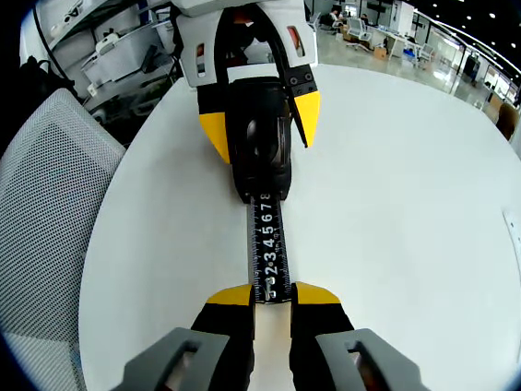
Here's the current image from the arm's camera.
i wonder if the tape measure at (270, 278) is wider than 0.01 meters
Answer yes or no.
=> Yes.
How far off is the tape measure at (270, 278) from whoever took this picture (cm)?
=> About 11.1 centimeters.
